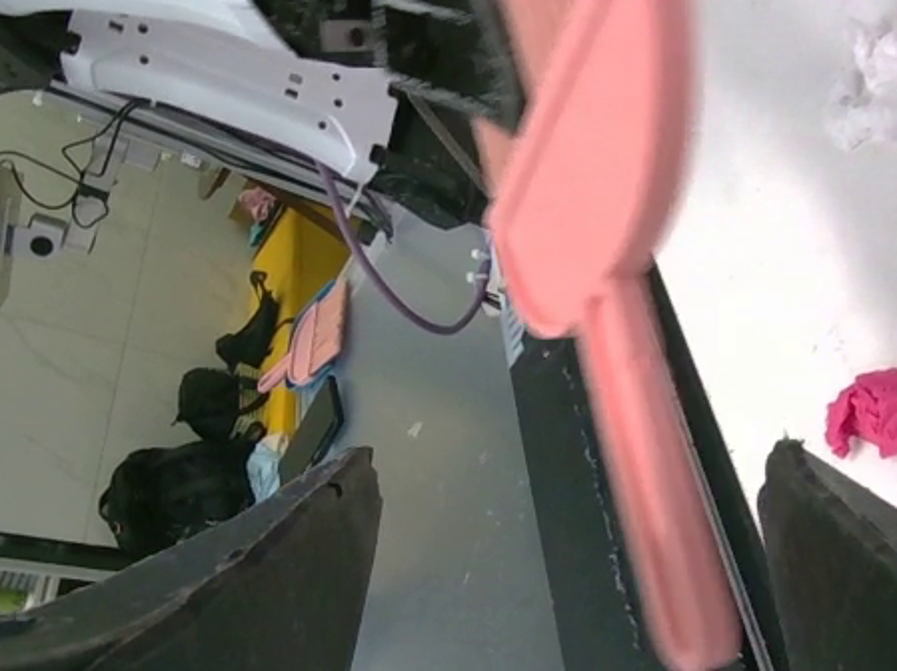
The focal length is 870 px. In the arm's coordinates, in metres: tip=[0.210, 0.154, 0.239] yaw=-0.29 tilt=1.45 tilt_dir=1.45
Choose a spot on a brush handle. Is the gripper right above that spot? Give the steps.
Brush handle: pixel (652, 476)
Where the gripper would land: (687, 496)
Offset right in the image ≈ -0.006 m
Offset up in the image ≈ 0.005 m
Image right, in the arm's axes = (cos(yaw), sin(yaw)) = (cos(-0.29), sin(-0.29)) = (0.958, -0.286)
Image up, in the arm's axes = (-sin(yaw), cos(yaw)) = (0.286, 0.958)
Move = offset right × image right + offset up × image up = -0.006 × (0.958, -0.286) + 0.005 × (0.286, 0.958) = (-0.004, 0.007) m
New position = tip + move = (0.210, 0.154) + (-0.004, 0.007) = (0.206, 0.161) m
Distance to move = √((-0.004)² + 0.007²) = 0.008 m
Lined up (within 0.02 m)? 0.008 < 0.02, so yes
